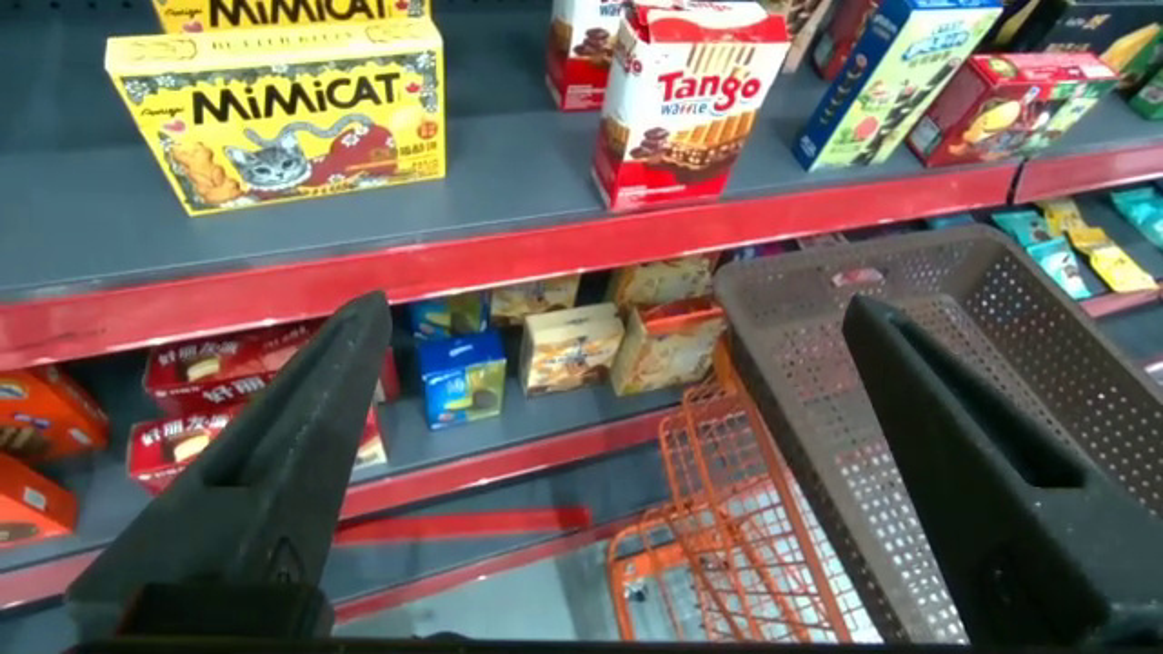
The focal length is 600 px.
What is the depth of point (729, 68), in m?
0.379
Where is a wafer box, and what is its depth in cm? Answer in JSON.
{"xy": [700, 53], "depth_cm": 36.3}
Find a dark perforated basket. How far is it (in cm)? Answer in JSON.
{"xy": [958, 275], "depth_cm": 64.7}
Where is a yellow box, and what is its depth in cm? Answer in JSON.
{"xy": [284, 111], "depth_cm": 35.5}
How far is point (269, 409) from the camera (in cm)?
8.6
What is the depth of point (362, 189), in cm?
42.8
